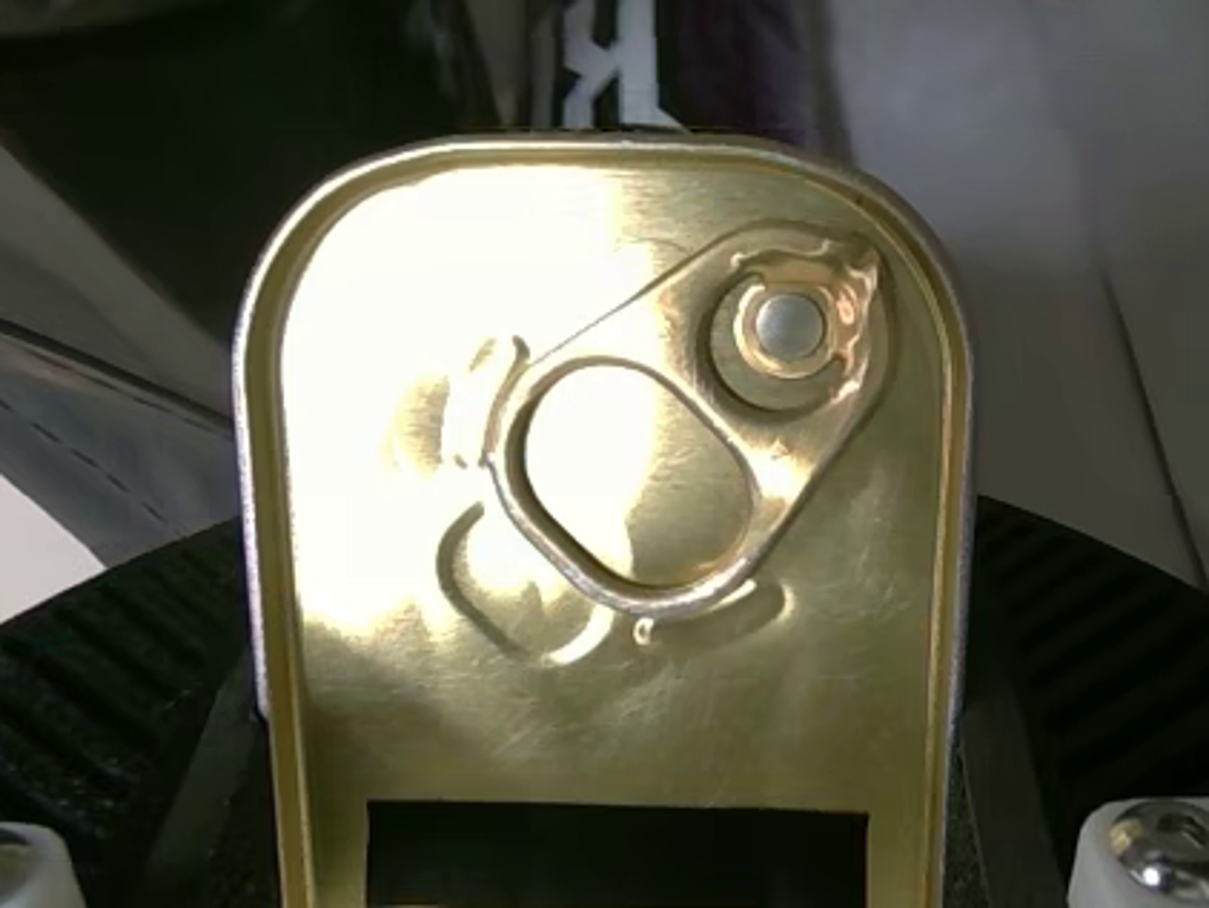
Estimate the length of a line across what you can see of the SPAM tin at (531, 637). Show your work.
Real span: about 5.3 cm
Edges: (259, 637), (958, 637)
Span in the image = 958 - 259 = 699 px
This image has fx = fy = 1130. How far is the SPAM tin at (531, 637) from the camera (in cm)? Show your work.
Distance from the camera = focal length * real span / span in the image = 1130 * 5.3 / 699 = 8.6 cm
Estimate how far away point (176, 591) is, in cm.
9.6
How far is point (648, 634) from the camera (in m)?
0.09
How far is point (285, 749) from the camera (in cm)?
8.5
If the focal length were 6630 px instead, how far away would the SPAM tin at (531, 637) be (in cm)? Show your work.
Distance from the camera = focal length * real span / span in the image = 6630 * 5.3 / 699 = 50.3 cm
